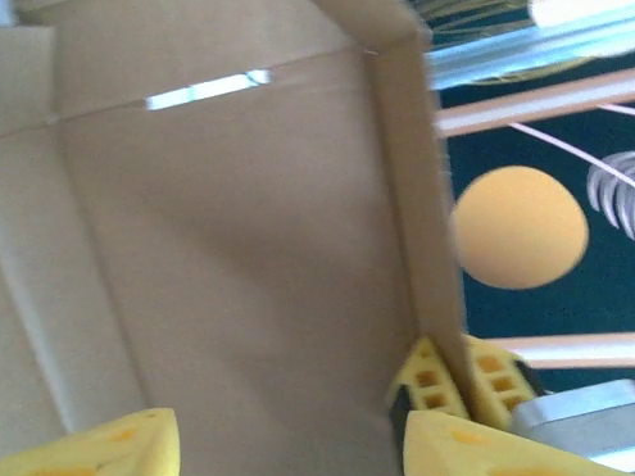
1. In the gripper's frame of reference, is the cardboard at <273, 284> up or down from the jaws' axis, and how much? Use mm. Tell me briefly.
It's 66 millimeters down in the gripper's frame.
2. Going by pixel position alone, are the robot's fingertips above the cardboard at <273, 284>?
No.
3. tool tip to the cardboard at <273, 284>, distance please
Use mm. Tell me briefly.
181 millimeters.
